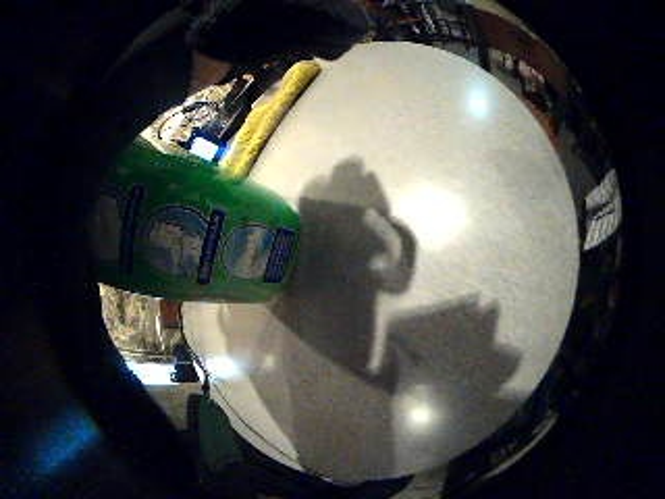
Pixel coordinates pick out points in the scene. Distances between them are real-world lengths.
Straight-line distance, the spot at (393, 233) to the spot at (304, 165): 8.3 cm.
The image puts the spot at (393, 233) at a depth of 6.7 cm.
The segment joining the spot at (441, 134) and the spot at (291, 246) has a length of 10.3 cm.
